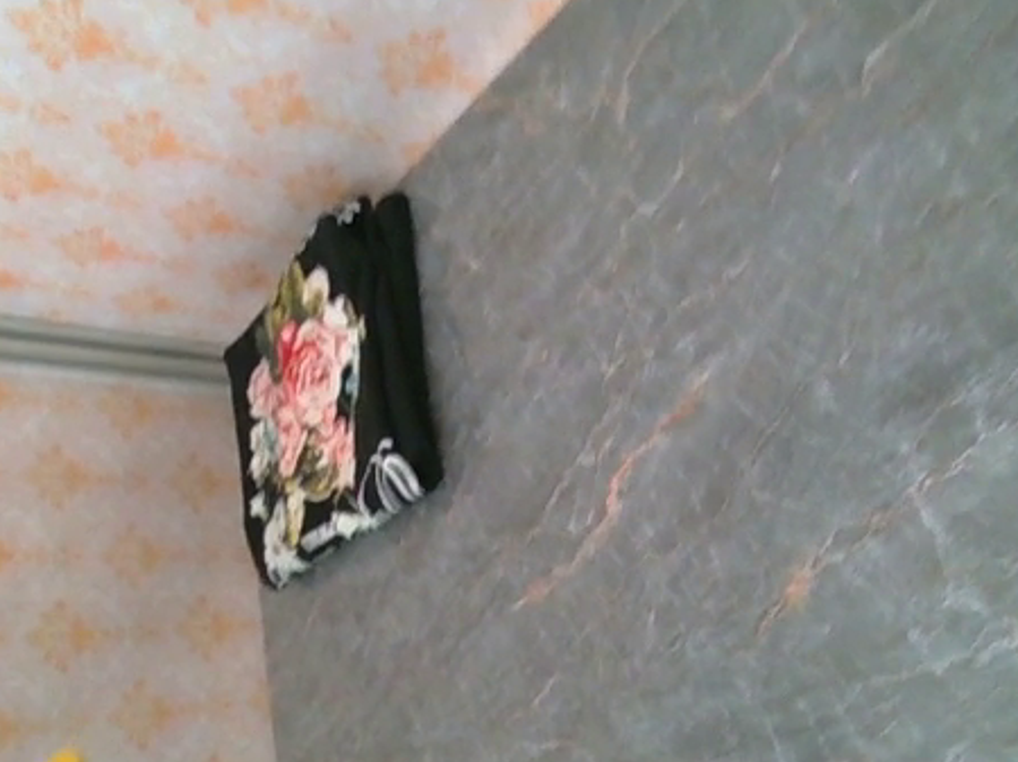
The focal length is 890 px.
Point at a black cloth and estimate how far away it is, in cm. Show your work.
Pixel: (329, 367)
Edge pixels: (311, 234), (348, 537)
Span in the image = sqrt((348 - 311)**2 + (537 - 234)**2) = 305 px
Real span ~ 21.7 cm
Distance from the camera = focal length * real span / span in the image = 890 * 21.7 / 305 = 63.3 cm
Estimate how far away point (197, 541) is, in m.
0.833
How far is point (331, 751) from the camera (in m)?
0.680
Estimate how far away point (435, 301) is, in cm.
58.3
